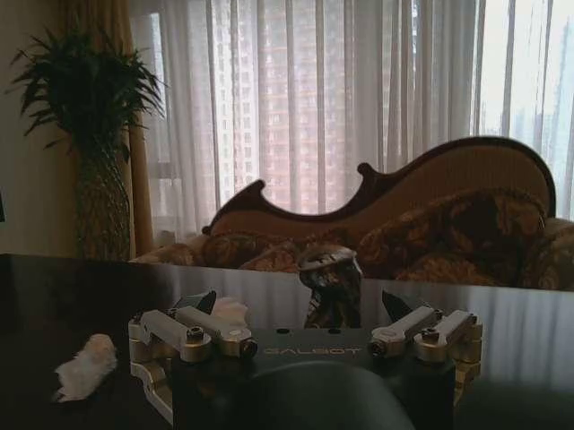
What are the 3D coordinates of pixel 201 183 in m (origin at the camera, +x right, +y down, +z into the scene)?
(-0.598, -0.249, 2.584)

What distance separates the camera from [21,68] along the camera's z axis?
90.32 inches

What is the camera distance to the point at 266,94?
7.712 feet

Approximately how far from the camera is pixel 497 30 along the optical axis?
6.469ft

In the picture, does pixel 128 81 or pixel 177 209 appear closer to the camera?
pixel 128 81

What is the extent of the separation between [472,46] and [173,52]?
1965 mm

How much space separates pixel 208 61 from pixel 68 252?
1.769 m

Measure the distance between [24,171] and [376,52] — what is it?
7.966 ft

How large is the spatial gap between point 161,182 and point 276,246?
4.968 ft

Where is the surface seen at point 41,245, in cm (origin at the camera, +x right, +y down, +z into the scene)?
(-171.6, 20.7, 247.5)

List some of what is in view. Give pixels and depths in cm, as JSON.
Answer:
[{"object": "can", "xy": [331, 270], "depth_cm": 29.5}, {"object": "scrap", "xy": [85, 365], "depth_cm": 28.9}, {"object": "wad", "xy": [230, 310], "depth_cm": 35.5}]

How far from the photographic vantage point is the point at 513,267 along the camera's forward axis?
4.169 ft

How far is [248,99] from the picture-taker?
2390 mm

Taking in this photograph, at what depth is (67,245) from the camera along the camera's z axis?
8.769ft

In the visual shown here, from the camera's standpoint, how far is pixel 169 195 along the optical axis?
2.703 metres

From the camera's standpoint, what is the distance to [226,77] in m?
2.411
